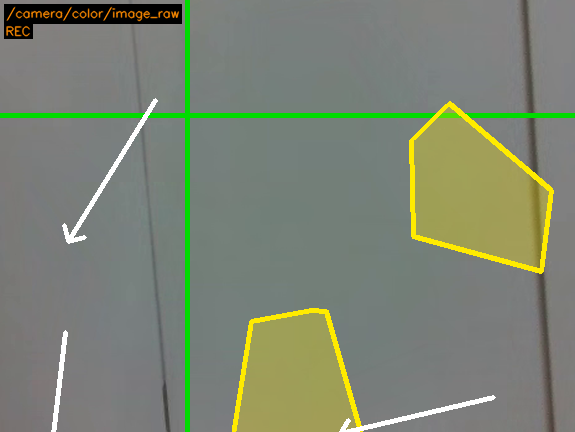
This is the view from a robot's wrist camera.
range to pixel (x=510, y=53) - 43 centimetres.
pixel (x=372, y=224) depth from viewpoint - 51 centimetres.
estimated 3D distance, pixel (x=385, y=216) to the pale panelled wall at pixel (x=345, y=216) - 3 centimetres.
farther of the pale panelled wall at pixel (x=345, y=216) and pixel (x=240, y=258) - Pixel (x=240, y=258).
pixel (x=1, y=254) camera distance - 93 centimetres.
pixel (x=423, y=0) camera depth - 47 centimetres.
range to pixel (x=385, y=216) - 50 centimetres.
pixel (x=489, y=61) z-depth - 44 centimetres.
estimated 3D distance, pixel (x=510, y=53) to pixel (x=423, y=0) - 7 centimetres.
